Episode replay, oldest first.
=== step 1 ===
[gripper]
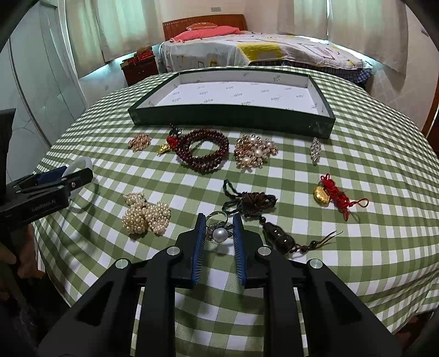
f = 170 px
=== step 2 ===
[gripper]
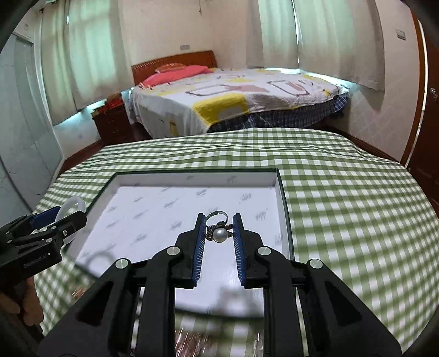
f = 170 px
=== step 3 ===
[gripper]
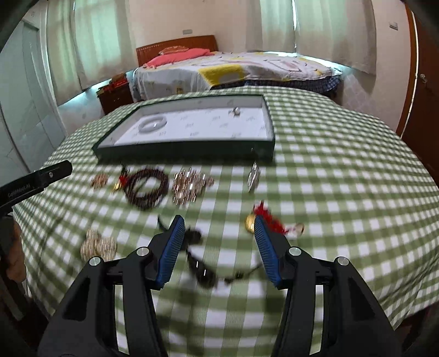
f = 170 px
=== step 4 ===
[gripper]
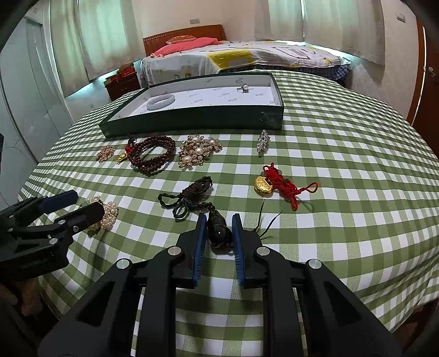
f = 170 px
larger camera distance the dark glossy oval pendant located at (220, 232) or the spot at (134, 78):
The spot at (134, 78)
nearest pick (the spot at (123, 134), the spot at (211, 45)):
The spot at (123, 134)
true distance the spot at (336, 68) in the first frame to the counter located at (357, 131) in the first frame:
0.965 m
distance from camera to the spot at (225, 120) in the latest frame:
0.217 m
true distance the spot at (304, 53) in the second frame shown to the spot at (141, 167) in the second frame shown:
1.714 m
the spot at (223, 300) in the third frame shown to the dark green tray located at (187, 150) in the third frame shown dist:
0.189 m
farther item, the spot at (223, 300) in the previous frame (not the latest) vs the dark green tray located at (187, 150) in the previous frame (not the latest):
The dark green tray located at (187, 150) in the previous frame (not the latest)
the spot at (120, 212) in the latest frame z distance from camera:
0.150 m
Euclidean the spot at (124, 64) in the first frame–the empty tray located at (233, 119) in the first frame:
2.215 m
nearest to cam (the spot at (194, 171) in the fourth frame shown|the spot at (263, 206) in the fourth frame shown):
The spot at (263, 206) in the fourth frame shown
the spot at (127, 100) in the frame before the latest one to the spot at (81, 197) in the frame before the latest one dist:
2.158 m
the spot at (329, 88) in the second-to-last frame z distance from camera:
1.062 m
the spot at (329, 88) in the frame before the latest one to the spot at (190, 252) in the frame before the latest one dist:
1.558 m
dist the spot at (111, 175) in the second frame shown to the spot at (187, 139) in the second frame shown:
0.240 m
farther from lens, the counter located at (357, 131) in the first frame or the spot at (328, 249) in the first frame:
The counter located at (357, 131) in the first frame
